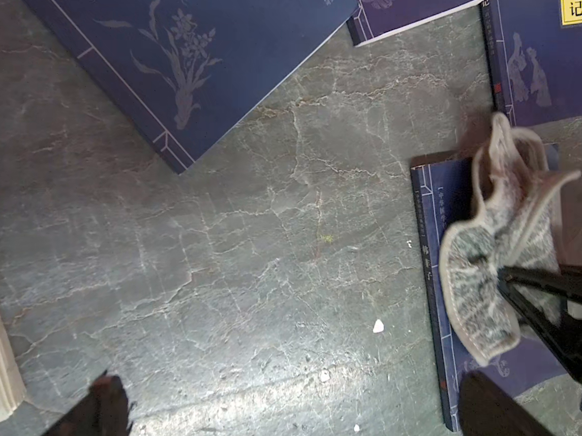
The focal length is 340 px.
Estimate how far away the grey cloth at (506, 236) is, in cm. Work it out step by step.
Physical span ≈ 14.7 cm
Edge pixels: (464, 345), (542, 144)
Apparent span = sqrt((542 - 464)^2 + (345 - 144)^2) = 216 px
Depth = focal length * physical span / apparent span = 340 * 14.7 / 216 = 23.1 cm
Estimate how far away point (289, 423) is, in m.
0.212
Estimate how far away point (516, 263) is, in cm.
24.5
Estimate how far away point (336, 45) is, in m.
0.231
